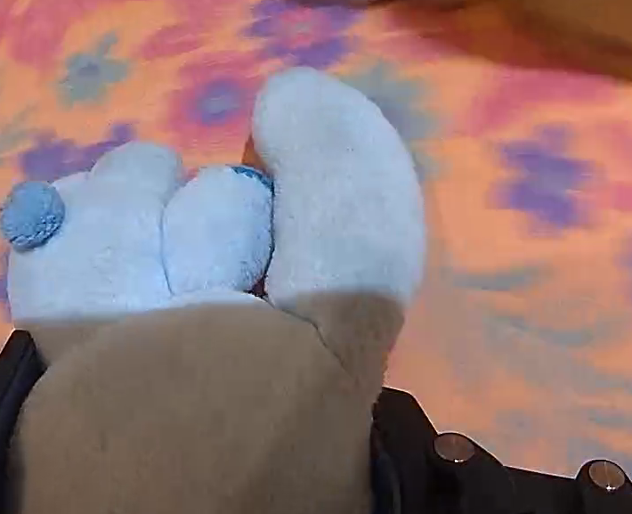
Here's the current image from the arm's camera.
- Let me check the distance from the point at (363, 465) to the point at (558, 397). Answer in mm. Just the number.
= 63
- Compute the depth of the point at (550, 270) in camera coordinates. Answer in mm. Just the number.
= 133
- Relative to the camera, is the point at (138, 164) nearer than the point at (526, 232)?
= Yes
